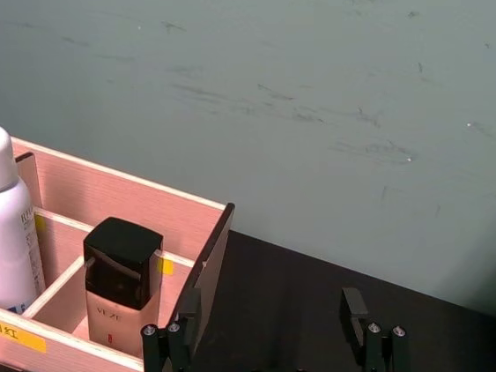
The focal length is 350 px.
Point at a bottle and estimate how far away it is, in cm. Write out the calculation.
Pixel: (122, 275)
Opposite edges: (85, 285), (159, 288)
Size in pixels = sqrt((159 - 85)^2 + (288 - 285)^2) = 74 px
Actual size: about 4.3 cm
Distance from the camera = focal length * actual size / size in pixels = 350 * 4.3 / 74 = 20.3 cm
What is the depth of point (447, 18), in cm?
29.8
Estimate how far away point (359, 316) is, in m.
0.146
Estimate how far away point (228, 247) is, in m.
0.418
